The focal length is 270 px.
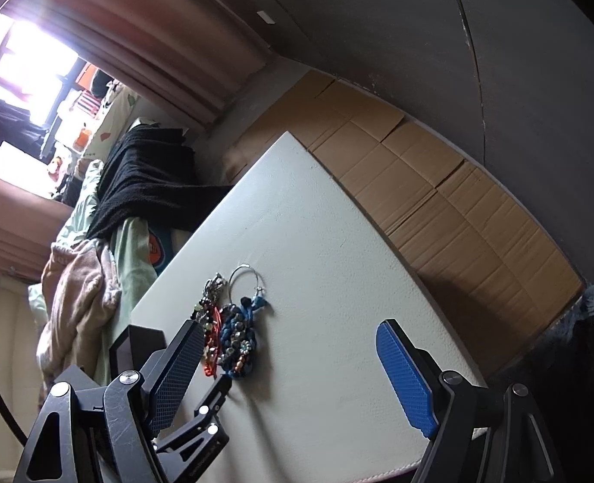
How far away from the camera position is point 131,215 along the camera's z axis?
2.164 feet

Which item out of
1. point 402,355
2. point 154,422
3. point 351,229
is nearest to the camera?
point 154,422

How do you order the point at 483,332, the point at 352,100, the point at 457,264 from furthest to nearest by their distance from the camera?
the point at 352,100, the point at 457,264, the point at 483,332

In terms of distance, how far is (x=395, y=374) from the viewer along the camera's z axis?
89 mm

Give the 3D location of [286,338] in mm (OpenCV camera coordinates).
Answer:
(-9, 85, 222)

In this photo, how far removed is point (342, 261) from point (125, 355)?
0.39m

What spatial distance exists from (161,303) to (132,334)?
80 millimetres

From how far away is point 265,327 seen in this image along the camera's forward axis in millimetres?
239

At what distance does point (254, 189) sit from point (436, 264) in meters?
0.46

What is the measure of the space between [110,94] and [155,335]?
1578mm

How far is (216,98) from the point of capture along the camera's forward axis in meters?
1.34

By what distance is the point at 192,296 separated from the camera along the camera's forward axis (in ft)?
1.06

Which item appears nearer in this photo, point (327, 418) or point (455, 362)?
point (455, 362)

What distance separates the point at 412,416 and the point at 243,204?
288 mm

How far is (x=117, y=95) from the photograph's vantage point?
1127 mm

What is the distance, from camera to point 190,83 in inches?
46.89

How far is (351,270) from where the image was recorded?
20.6cm

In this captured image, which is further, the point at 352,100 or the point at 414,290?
the point at 352,100

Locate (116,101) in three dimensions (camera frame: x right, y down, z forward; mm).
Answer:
(-1061, -850, 1148)

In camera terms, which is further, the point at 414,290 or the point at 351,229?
the point at 351,229

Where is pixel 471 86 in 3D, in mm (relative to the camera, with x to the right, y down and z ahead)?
(331, -296, 357)

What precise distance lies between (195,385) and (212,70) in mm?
1526

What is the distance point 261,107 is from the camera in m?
1.24
